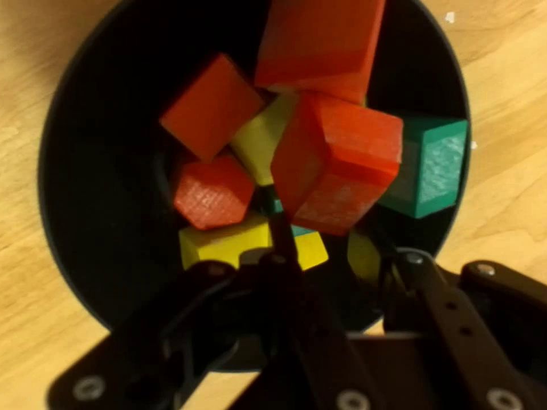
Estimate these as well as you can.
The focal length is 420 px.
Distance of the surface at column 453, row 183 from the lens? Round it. The surface at column 453, row 183 sits about 18 centimeters away.
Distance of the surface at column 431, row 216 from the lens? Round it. The surface at column 431, row 216 sits about 20 centimeters away.
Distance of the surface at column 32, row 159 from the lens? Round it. The surface at column 32, row 159 sits about 19 centimeters away.
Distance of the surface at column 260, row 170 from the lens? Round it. The surface at column 260, row 170 sits about 19 centimeters away.
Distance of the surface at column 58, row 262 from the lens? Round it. The surface at column 58, row 262 sits about 15 centimeters away.
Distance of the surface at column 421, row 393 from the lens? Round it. The surface at column 421, row 393 sits about 8 centimeters away.
